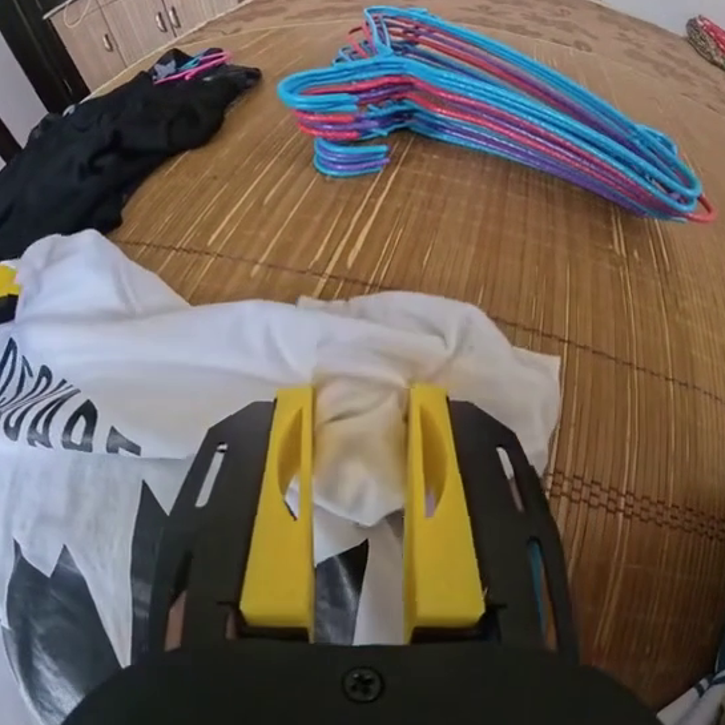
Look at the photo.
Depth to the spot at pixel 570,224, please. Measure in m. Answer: 0.29
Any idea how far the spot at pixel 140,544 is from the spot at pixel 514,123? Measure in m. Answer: 0.41
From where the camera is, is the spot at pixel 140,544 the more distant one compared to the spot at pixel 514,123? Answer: no
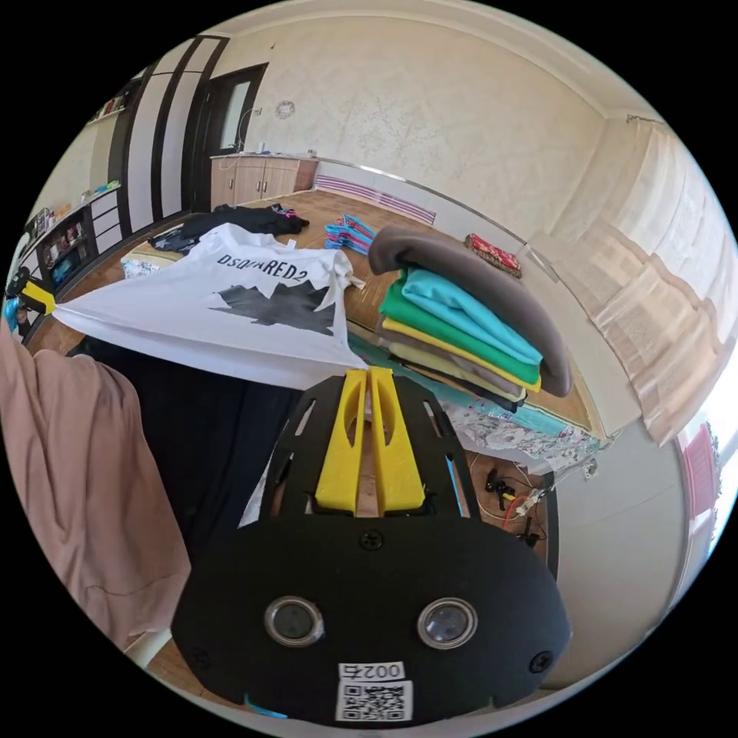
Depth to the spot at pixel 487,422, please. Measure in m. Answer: 0.70
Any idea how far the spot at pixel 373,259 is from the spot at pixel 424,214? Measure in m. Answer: 2.22
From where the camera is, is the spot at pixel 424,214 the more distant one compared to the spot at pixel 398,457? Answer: yes
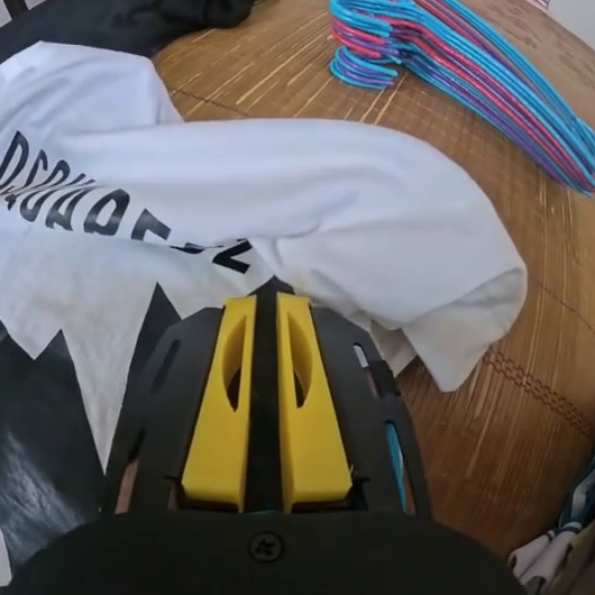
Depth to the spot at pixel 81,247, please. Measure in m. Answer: 0.19
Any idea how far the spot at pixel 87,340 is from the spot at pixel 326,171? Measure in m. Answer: 0.18
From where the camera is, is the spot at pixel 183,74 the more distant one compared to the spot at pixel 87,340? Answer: yes
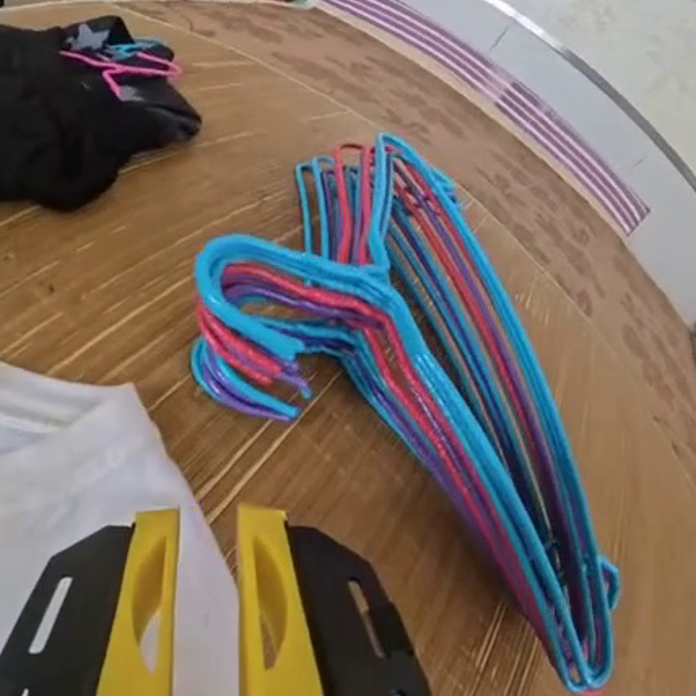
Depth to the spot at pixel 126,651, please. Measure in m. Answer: 0.06
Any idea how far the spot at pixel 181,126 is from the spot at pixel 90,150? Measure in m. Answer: 0.12
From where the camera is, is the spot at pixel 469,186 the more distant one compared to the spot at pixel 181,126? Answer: yes
